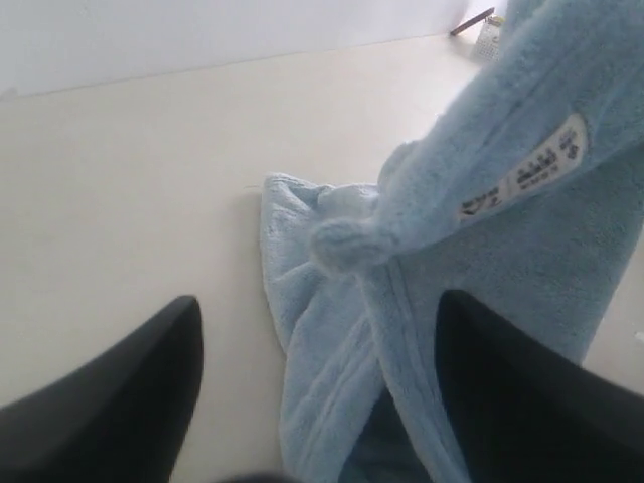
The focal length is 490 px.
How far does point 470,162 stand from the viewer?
16.9cm

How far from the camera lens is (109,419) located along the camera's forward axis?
0.067m

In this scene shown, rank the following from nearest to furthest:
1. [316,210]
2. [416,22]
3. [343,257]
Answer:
[343,257] → [316,210] → [416,22]

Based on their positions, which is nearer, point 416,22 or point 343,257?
point 343,257

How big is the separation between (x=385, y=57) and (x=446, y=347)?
97.7cm

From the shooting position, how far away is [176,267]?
0.384 m

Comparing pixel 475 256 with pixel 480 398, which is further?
pixel 475 256

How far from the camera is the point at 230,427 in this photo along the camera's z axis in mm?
300

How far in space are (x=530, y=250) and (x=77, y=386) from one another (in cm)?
21.5

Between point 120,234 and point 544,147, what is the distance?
1.052 ft

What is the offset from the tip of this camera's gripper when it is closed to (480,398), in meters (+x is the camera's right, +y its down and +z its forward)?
(0.029, 0.002, -0.025)

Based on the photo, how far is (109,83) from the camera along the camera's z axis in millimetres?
589

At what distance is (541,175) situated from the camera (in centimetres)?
19.1

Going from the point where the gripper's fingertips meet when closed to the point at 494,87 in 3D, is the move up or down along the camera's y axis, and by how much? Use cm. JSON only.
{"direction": "up", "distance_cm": 7.6}

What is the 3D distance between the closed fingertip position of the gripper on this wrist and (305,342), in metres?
0.241

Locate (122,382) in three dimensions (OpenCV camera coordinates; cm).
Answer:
(-3.0, 2.5, 7.5)

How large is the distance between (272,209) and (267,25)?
0.408m

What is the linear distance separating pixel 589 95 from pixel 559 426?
0.146 meters

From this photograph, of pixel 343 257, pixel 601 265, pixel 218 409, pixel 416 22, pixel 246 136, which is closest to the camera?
pixel 343 257

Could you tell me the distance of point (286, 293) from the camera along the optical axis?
0.392 m

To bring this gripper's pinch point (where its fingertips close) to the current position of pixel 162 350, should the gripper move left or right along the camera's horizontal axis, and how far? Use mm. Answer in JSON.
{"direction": "left", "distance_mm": 30}

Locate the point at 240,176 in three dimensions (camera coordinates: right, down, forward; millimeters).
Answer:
(-82, -44, 513)

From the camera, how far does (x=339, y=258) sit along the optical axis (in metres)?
0.145

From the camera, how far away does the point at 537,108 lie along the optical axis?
0.567ft

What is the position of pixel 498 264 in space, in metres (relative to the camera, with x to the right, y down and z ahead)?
(0.088, 0.022, 0.245)

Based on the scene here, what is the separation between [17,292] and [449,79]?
90.8 centimetres

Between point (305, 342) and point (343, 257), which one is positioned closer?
point (343, 257)
